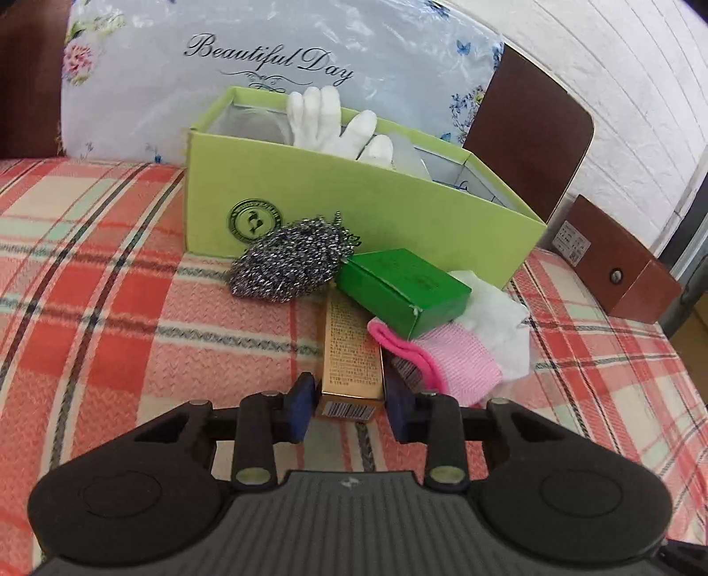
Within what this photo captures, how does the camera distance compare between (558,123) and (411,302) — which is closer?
(411,302)

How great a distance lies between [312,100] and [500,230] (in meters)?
0.20

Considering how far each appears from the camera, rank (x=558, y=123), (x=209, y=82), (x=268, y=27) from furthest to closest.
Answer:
(x=558, y=123)
(x=209, y=82)
(x=268, y=27)

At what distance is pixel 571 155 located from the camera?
372 mm

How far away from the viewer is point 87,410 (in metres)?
0.11

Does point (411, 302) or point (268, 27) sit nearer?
point (411, 302)

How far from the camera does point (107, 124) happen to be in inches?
9.89

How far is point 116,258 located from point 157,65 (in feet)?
0.71

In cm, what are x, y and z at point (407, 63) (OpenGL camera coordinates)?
(6.1, 24.6, -27.5)

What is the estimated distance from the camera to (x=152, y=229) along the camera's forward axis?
0.21m

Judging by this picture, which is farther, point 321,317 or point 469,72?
point 469,72

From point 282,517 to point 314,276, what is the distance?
5.71 inches

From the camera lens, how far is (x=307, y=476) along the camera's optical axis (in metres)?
0.06

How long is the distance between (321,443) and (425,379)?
2.35 inches

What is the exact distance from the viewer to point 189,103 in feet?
0.87

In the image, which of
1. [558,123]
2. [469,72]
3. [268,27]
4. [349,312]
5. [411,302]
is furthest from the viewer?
[558,123]

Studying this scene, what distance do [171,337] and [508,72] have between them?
42.6cm

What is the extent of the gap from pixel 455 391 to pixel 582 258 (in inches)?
17.06

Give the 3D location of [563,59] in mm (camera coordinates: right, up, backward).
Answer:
(292, 328, -284)

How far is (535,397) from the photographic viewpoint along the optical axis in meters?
0.22

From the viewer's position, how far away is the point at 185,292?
18.4cm

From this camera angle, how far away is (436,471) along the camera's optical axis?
0.203 feet

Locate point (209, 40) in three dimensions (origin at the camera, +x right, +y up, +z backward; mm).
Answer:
(-136, 251, -224)
